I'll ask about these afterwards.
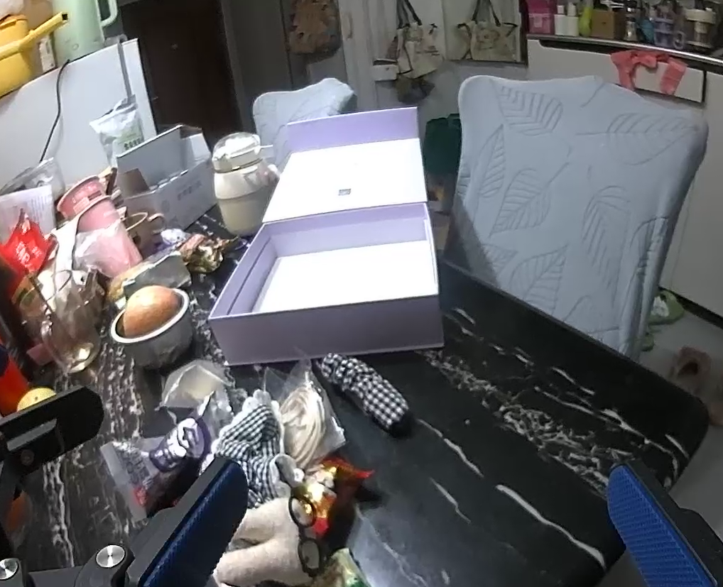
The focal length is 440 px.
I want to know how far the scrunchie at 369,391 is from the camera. 33.6 cm.
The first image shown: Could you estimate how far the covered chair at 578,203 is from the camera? 59.4 cm.
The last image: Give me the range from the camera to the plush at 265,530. 20.7 cm.
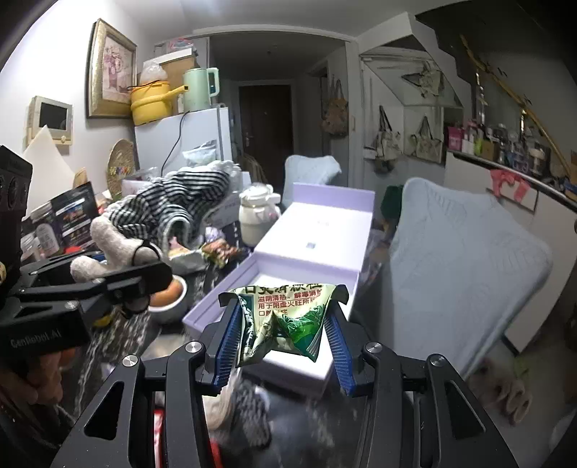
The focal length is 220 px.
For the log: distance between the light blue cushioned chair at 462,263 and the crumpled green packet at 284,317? 46.9 cm.
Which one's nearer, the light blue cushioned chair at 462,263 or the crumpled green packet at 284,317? The crumpled green packet.
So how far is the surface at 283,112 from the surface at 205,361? 406.4 cm.
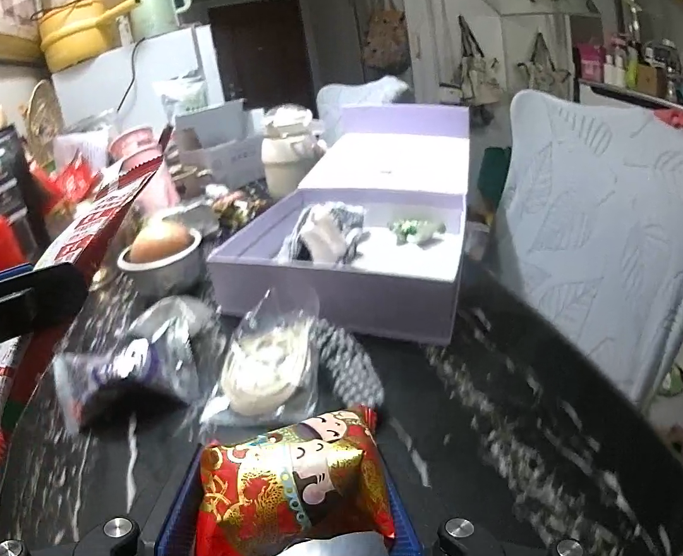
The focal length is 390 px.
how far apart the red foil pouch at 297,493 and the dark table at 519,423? 20.0 cm.
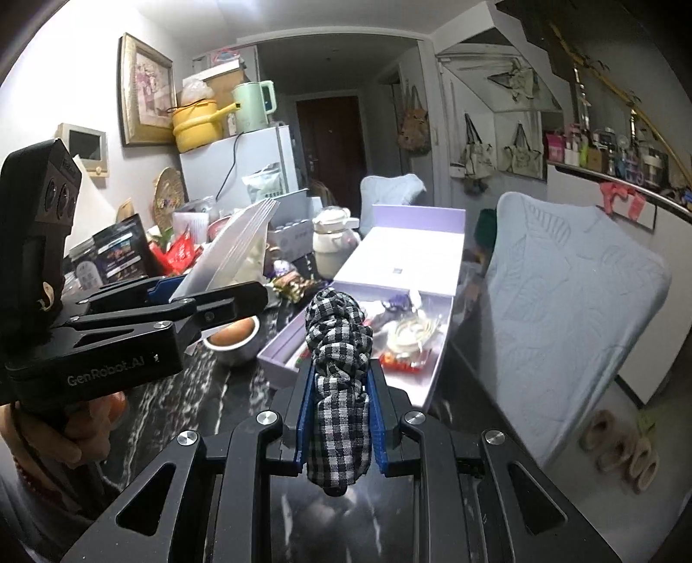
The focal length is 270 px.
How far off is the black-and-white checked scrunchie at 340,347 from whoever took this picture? 10.8 cm.
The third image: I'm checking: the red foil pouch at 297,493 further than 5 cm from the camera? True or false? True.
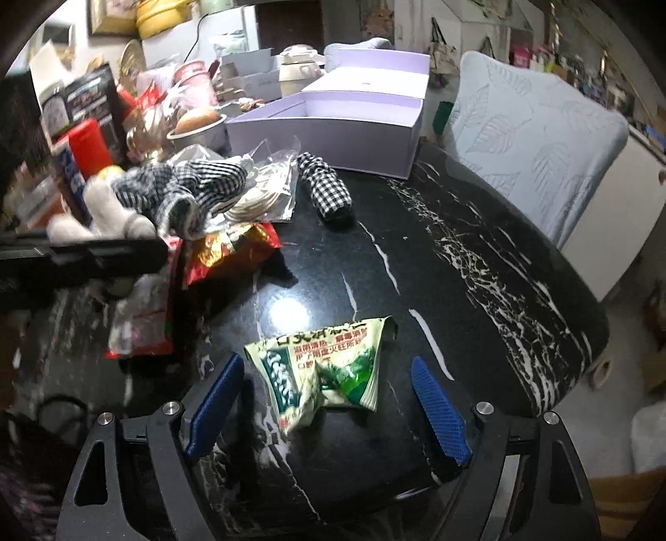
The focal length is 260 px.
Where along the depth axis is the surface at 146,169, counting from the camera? 11.4 cm.
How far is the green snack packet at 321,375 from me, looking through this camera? 10.7 cm.
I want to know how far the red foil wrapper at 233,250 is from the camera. 14.3 cm.
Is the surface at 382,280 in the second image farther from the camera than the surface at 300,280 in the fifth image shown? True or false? True.
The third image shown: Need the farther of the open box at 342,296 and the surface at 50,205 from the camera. The surface at 50,205.
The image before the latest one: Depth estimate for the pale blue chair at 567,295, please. 36.8 cm.
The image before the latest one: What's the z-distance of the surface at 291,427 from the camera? 7.2 cm.
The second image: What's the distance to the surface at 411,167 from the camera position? 192.6 cm.
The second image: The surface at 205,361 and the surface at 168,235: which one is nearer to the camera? The surface at 205,361.
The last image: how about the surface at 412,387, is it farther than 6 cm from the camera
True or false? True.
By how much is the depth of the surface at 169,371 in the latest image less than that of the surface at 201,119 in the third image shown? 61.5 cm.
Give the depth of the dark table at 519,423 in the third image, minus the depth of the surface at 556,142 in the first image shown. -39.4 cm.
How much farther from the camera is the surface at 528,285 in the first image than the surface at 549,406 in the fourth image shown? 31.4 cm.
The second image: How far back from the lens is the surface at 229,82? 287.4 cm.
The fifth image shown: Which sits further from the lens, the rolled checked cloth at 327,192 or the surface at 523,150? The surface at 523,150.
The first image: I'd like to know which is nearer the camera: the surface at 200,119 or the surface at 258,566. The surface at 258,566.
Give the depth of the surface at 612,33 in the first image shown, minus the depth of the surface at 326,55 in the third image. -213.0 cm.
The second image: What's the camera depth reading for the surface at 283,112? 337.0 cm.
